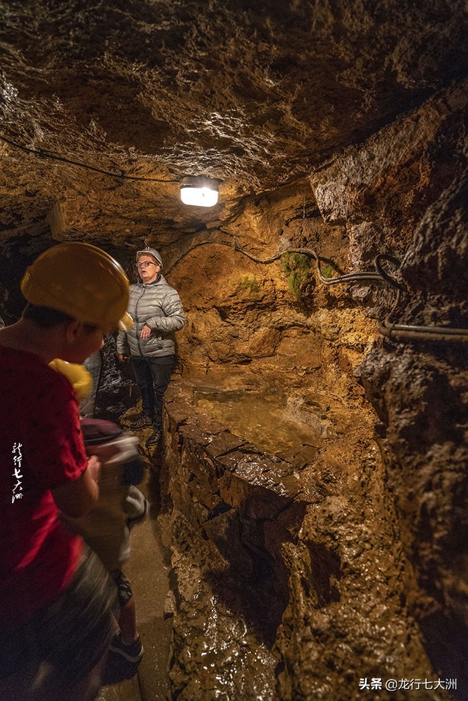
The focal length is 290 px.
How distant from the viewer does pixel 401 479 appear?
5.39 feet

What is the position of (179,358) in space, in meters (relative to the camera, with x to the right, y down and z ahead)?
(-1.03, 0.15, 5.56)

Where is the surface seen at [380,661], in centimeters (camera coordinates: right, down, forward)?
(75, 159, 151)

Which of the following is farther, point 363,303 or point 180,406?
point 180,406

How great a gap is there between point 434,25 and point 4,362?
2364mm

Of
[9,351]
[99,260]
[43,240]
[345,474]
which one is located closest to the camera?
[9,351]

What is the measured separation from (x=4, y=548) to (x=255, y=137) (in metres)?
2.96

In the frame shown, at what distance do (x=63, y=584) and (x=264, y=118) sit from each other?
2.96m

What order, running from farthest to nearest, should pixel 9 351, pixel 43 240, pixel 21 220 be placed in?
pixel 43 240 → pixel 21 220 → pixel 9 351

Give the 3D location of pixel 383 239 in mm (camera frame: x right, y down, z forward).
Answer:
(1178, -875, 2324)

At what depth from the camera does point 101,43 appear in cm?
146

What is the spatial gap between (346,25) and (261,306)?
11.4ft

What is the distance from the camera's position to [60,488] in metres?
1.17

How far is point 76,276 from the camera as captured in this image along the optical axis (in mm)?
1310

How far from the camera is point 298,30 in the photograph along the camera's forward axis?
1378mm

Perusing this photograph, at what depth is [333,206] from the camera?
263 cm

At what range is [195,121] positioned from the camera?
83.2 inches

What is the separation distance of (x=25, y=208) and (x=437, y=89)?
495 cm

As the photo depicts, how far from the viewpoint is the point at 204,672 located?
215 centimetres

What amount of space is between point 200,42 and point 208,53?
7 centimetres

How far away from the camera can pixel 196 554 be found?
3.08 m

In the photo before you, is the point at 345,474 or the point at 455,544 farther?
the point at 345,474
